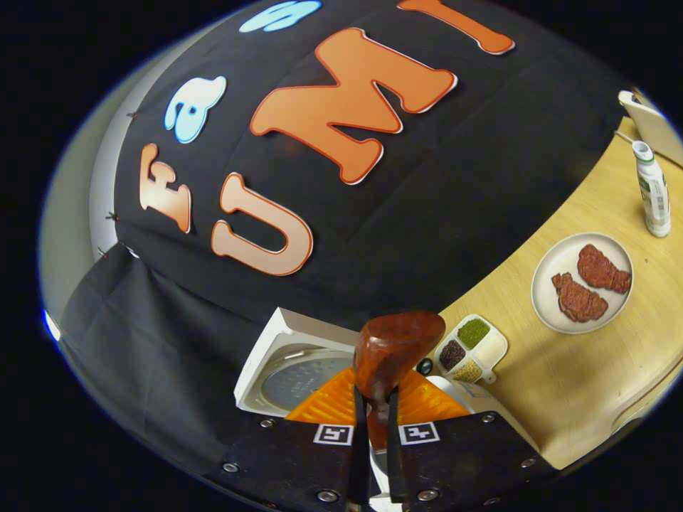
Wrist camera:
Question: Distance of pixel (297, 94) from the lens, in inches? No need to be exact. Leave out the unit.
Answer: 13

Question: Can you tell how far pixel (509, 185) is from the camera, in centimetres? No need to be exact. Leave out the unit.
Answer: 36

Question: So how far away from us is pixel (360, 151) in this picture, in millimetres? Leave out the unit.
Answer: 390

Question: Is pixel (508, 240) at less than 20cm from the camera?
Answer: no

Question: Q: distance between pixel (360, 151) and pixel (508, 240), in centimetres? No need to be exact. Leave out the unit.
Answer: 41

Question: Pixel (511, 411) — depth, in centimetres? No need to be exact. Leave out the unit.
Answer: 20

